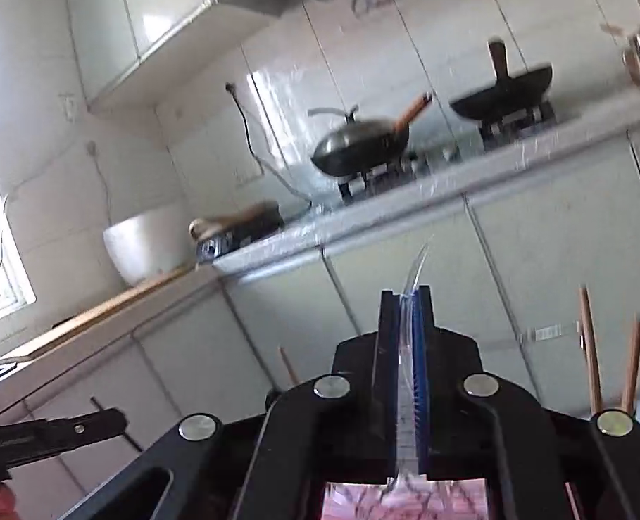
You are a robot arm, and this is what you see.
Question: What's the depth of pixel 466,33 in this frame?
Options: 3.95 meters | 1.85 meters | 1.27 meters | 2.71 meters
Answer: 1.27 meters

Question: Give the depth of pixel 309,55 relative to the camera.
Options: 1.54 meters | 3.33 meters | 7.18 meters | 0.71 meters
Answer: 1.54 meters

Question: Which of these is closer to the viewer: pixel 341,131 or pixel 126,108?
Options: pixel 126,108 | pixel 341,131
Answer: pixel 341,131

